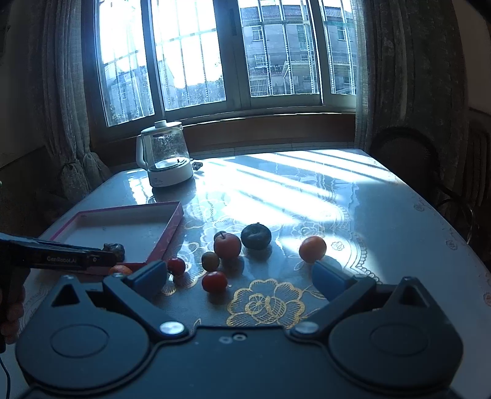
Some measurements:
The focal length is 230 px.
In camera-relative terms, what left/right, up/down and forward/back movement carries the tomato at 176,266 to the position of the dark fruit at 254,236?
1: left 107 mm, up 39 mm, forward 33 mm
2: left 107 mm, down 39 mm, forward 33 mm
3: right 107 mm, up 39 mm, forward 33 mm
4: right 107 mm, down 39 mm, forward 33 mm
3
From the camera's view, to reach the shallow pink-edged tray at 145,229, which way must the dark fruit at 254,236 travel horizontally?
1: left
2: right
1
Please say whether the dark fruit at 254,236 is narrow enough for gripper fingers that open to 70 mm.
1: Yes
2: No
1
